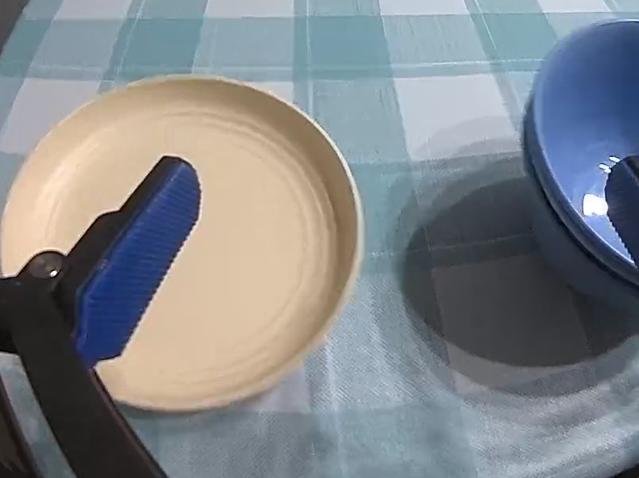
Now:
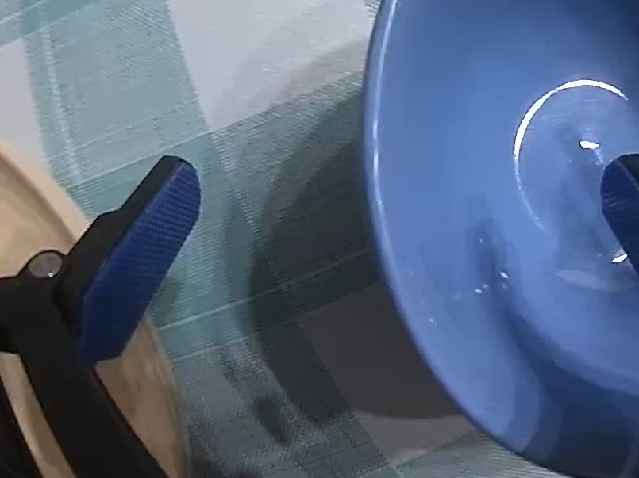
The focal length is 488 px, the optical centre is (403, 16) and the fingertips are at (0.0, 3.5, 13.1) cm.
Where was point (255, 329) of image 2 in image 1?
[404, 269]
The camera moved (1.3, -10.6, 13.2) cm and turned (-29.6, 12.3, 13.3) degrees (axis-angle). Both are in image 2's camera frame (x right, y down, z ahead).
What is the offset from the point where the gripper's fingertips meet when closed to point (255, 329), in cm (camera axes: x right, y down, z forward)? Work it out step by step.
Same point in image 1: (404, 269)
Lens distortion: too large to triangulate
Depth ≈ 14.2 cm
Right of the camera ≈ -5.2 cm
Down from the camera ≈ 11.2 cm
Offset = (right, down, depth) - fingertips = (-5.2, 11.2, 14.2) - (0.0, 3.5, 13.1) = (-5.2, 7.7, 1.1) cm
Between the fingers? no
